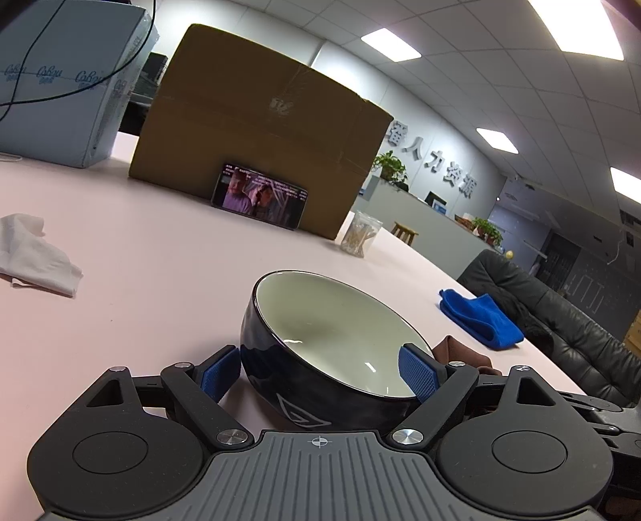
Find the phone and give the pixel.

261,196

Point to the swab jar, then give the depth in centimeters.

359,239, 57.3 centimetres

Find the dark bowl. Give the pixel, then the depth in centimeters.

333,333, 20.0 centimetres

